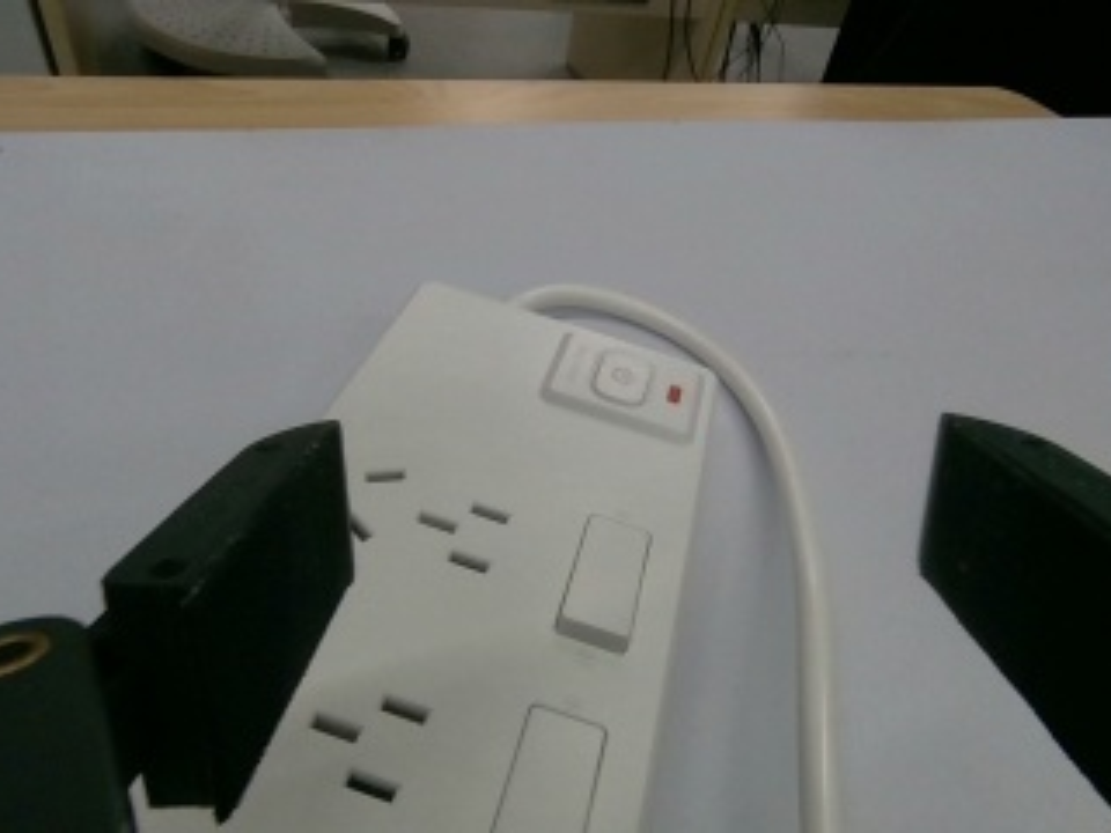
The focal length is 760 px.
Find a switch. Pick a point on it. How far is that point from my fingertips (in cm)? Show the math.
Where the fingertips would meet: at (623, 466), depth ≈ 11.4 cm
Switch: at (598, 616), depth ≈ 14.2 cm
Forward = object depth - fingertip depth = 14.2 - 11.4 = 2.8 cm
Right of the fingertips ≈ -0.2 cm
Down from the fingertips ≈ 3.0 cm
Distance = √(forward² + right² + down²) = √(2.8² + (-0.2)² + 3.0²) = 4.1 cm
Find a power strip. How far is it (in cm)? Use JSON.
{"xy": [470, 727], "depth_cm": 12.5}
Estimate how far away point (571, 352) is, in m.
0.195
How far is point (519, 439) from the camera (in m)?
0.172
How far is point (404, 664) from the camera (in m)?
0.130
